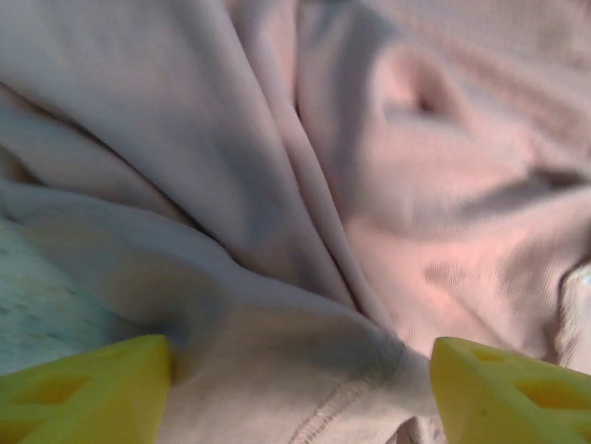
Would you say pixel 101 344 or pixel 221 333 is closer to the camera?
pixel 221 333

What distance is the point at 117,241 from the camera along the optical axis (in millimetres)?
95

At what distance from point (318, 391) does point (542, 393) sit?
5.5cm

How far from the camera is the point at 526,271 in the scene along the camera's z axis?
0.155 m

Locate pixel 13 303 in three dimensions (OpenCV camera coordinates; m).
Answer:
(-0.083, 0.024, 0.105)

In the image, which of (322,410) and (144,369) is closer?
(144,369)

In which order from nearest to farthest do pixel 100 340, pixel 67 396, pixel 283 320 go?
1. pixel 67 396
2. pixel 283 320
3. pixel 100 340

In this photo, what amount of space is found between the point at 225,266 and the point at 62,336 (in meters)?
0.060

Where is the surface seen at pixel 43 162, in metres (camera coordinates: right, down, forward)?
(-0.070, -0.016, 0.100)

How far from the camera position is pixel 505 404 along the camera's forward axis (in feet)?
0.202

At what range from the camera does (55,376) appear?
0.071m

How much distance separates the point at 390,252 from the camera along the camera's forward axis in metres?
0.133

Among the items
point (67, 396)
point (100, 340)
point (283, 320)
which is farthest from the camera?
point (100, 340)

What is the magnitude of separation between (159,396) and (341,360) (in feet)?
0.157

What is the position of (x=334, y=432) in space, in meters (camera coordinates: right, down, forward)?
(0.012, 0.064, 0.109)

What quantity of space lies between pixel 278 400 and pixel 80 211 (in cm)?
7.6

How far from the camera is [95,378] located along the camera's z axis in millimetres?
69

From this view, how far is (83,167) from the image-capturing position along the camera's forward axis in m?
0.102

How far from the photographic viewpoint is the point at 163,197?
0.109 metres

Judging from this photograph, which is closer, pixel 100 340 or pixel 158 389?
pixel 158 389

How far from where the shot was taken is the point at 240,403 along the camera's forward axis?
0.331 ft

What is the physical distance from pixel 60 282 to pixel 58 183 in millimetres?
31

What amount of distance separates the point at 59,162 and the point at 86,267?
30 mm
